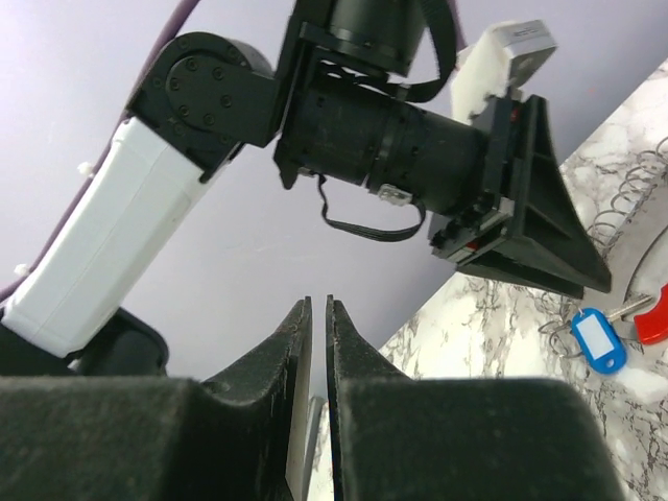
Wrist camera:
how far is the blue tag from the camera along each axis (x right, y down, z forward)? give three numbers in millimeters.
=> (167, 60, 256)
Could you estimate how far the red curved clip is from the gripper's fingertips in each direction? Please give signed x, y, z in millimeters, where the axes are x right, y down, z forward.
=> (191, 21, 88)
